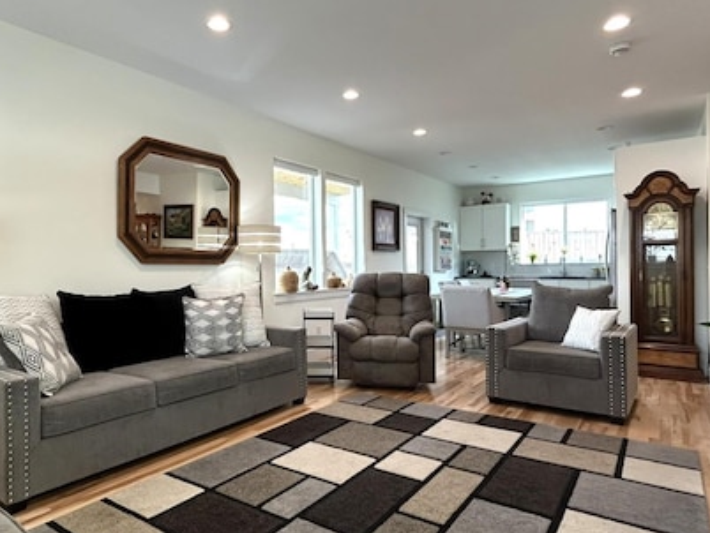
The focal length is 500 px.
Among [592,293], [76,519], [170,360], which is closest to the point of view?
[76,519]

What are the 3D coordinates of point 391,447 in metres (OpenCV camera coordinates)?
(0.20, 1.09, 3.02)

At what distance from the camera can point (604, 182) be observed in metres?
8.80

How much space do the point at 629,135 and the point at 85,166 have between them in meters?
5.76

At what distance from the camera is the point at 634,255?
17.5ft

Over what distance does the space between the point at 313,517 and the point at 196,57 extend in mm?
2982

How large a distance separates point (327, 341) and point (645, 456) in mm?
2692

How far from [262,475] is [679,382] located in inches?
163

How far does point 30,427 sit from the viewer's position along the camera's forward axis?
7.12 ft

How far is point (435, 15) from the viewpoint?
2947mm

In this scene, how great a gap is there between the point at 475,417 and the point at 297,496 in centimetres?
171

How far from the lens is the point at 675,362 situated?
4992mm

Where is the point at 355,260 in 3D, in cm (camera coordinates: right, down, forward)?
(-2, -8, 645)

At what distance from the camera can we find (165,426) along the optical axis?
2.79 metres

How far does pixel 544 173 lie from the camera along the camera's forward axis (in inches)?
336

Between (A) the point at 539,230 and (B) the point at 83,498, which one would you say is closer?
(B) the point at 83,498

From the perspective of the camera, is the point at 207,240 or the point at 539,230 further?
the point at 539,230

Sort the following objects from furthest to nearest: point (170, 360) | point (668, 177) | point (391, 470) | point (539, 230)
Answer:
point (539, 230)
point (668, 177)
point (170, 360)
point (391, 470)

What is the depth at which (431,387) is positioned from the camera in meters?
4.52

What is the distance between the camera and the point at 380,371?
171 inches

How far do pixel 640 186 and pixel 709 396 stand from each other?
210cm

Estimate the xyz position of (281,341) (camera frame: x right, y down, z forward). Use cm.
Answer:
(-60, 60, 390)

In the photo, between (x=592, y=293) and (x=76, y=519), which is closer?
(x=76, y=519)
